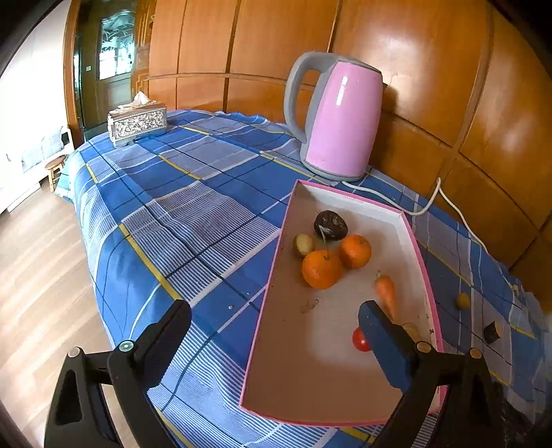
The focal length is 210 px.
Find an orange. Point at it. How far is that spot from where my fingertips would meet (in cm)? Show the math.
Where the fingertips would meet: pixel (273, 295), depth: about 13.1 cm
Orange: pixel (321, 268), depth: about 19.3 cm
Forward = object depth - fingertip depth = 19.3 - 13.1 = 6.2 cm
Right of the fingertips: about 4.4 cm
Down from the fingertips: about -0.9 cm
Distance = sqrt(forward^2 + right^2 + down^2) = sqrt(6.2^2 + 4.4^2 + (-0.9)^2) = 7.7 cm
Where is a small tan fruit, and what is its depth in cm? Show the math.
Location: (303, 243)
Edges: (294, 250), (312, 237)
Apparent size = sqrt((312 - 294)^2 + (250 - 237)^2) = 22 px
True size: about 2.3 cm
Depth = focal length * true size / apparent size = 210 * 2.3 / 22 = 22.0 cm
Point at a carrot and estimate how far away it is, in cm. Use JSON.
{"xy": [384, 285], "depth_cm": 20.5}
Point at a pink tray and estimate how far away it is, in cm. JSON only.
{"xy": [305, 375], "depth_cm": 14.7}
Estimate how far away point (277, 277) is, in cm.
21.3
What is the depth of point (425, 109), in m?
0.328
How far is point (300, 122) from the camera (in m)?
0.539
